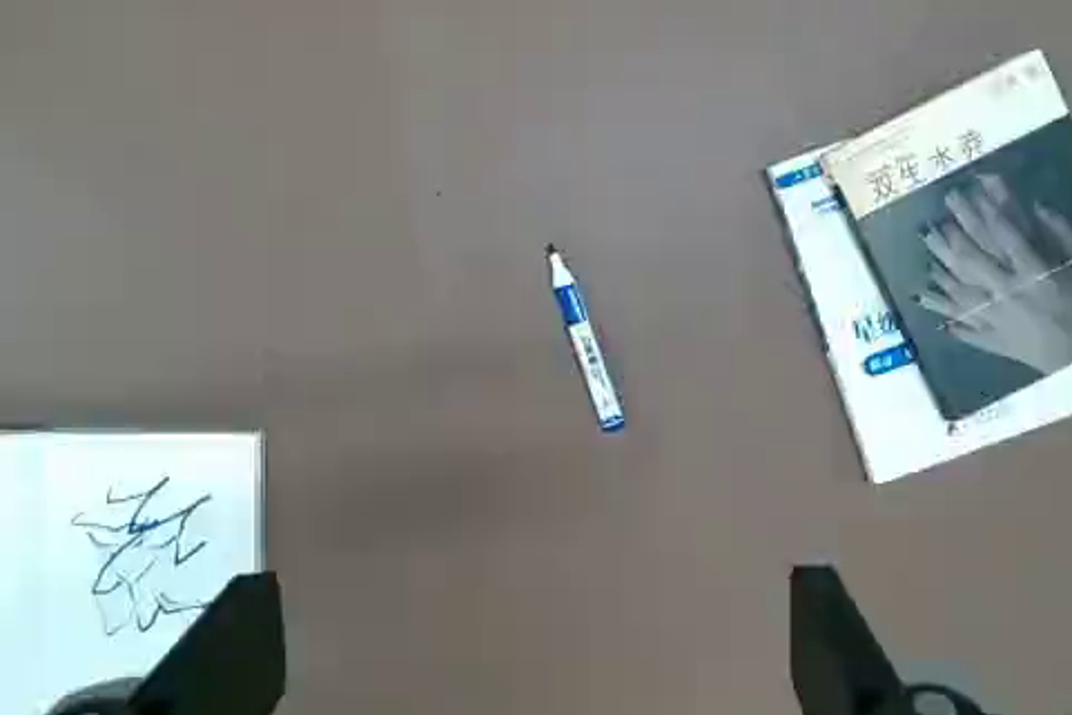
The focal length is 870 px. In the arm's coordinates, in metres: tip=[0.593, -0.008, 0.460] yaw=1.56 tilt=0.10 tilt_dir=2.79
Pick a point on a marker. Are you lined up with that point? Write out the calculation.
Marker: at (589, 339)
Spot straight below the gripper: (559, 337)
Error right in the picture ≈ 0.021 m
Error up in the picture ≈ -0.001 m
Picture right, in the arm's axes = (cos(yaw), sin(yaw)) = (cos(1.56), sin(1.56)) = (0.011, 1.000)
Picture up, in the arm's axes = (-sin(yaw), cos(yaw)) = (-1.000, 0.011)
Move = error right × picture right + error up × picture up = 0.021 × (0.011, 1.000) + (-0.001) × (-1.000, 0.011) = (0.001, 0.021) m
New position = tip + move = (0.593, -0.008) + (0.001, 0.021) = (0.594, 0.013) m
Length of the move = √(0.001² + 0.021²) = 0.021 m
Lined up (within 0.02 m)? 0.021 ≥ 0.02, so no
